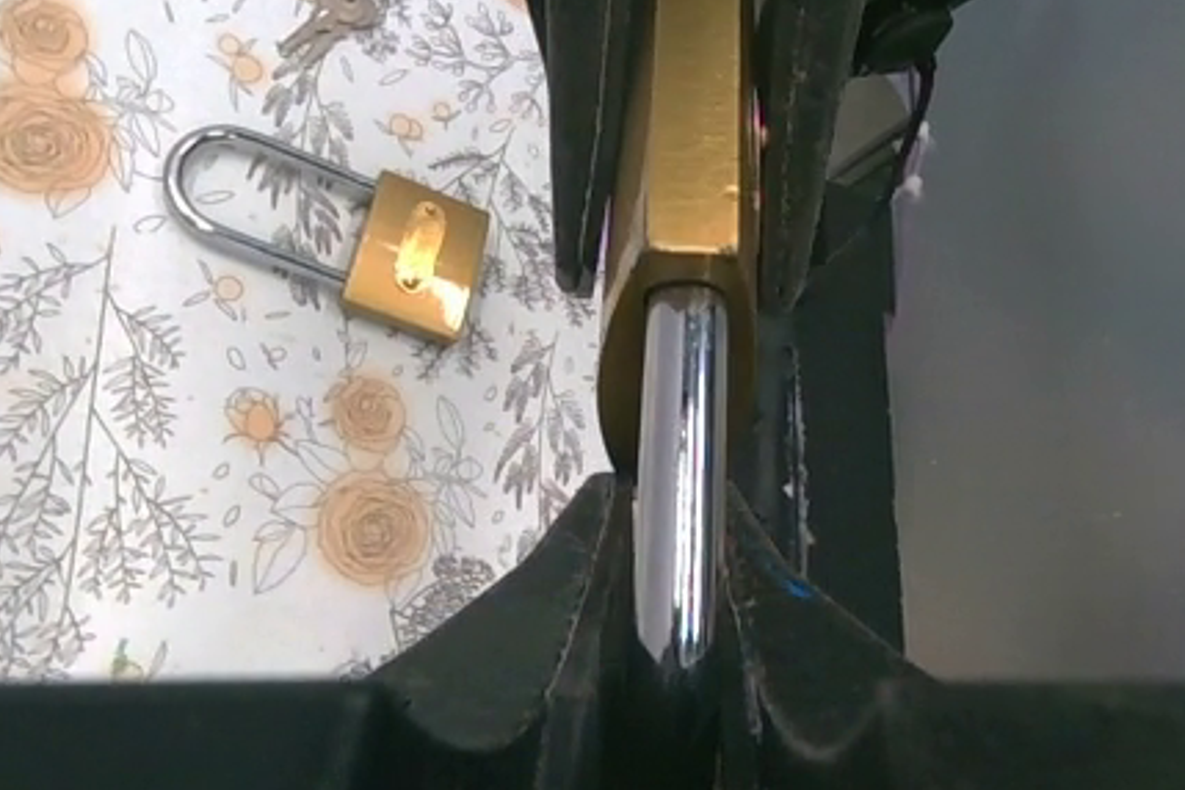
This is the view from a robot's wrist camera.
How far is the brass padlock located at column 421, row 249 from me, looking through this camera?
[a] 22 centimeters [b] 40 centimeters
[b] 40 centimeters
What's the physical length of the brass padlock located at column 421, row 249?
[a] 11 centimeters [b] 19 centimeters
[a] 11 centimeters
